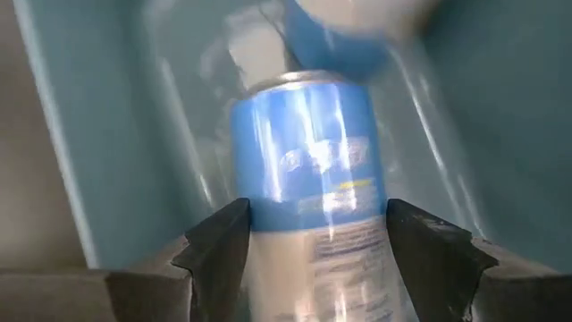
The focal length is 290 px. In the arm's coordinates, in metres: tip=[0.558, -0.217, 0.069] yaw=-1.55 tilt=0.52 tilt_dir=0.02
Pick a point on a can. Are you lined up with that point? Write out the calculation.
Can: at (307, 148)
Where the gripper would land: (318, 211)
Offset right in the picture ≈ -0.005 m
Offset up in the picture ≈ 0.022 m
Picture right, in the arm's axes = (cos(yaw), sin(yaw)) = (cos(-1.55), sin(-1.55)) = (0.021, -1.000)
Picture up, in the arm's axes = (-sin(yaw), cos(yaw)) = (1.000, 0.021)
Move = offset right × picture right + offset up × picture up = -0.005 × (0.021, -1.000) + 0.022 × (1.000, 0.021) = (0.022, 0.005) m
Goal = tip + move = (0.558, -0.217) + (0.022, 0.005) = (0.580, -0.212) m
Length of the move = √(0.022² + 0.005²) = 0.023 m
Lined up (within 0.02 m)? 0.023 ≥ 0.02, so no
